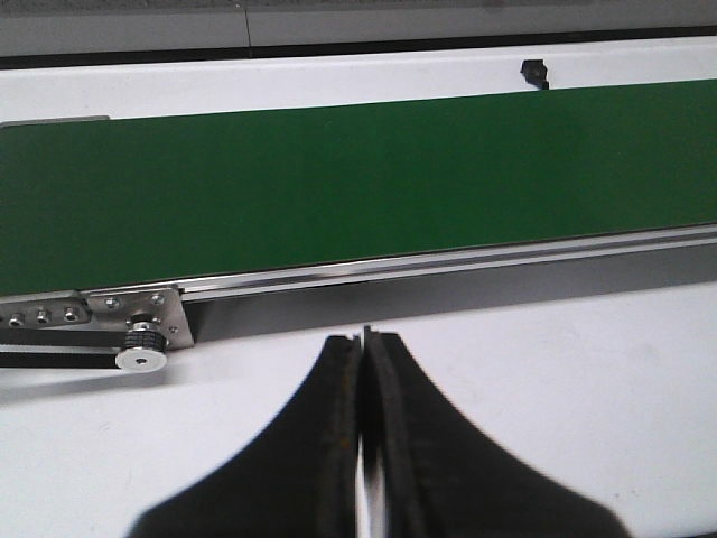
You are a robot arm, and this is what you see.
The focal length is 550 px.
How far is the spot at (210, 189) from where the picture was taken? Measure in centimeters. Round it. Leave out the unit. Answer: 36
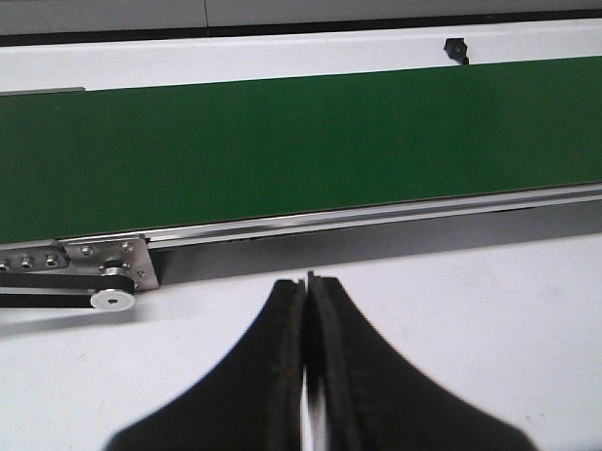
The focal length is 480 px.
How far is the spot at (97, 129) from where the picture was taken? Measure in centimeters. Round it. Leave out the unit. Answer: 37
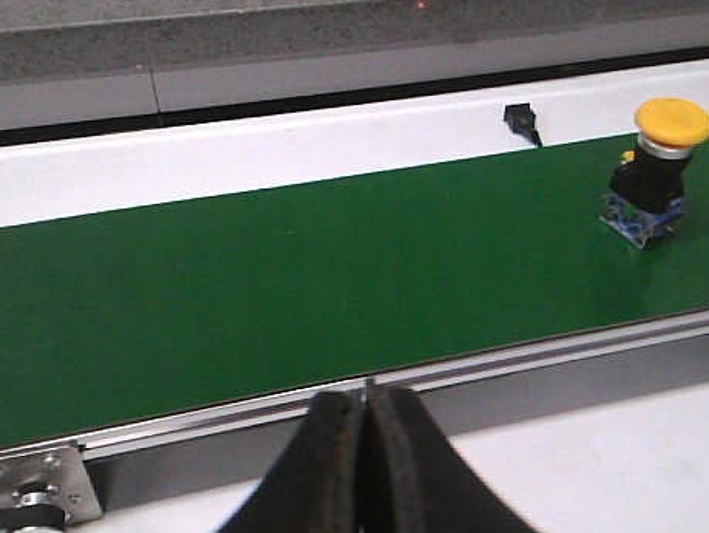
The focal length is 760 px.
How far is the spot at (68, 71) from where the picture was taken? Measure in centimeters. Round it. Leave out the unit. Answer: 56
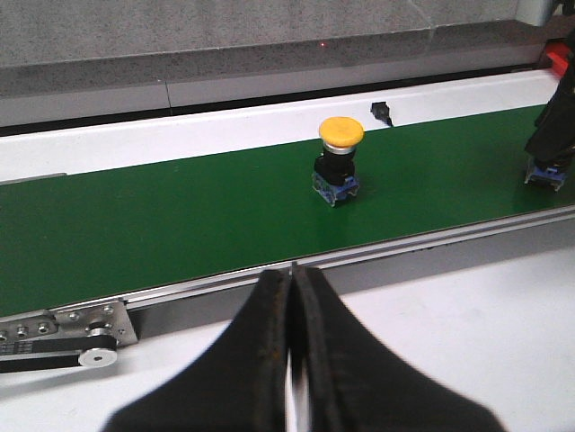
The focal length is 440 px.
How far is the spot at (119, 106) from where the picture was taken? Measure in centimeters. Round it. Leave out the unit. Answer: 60
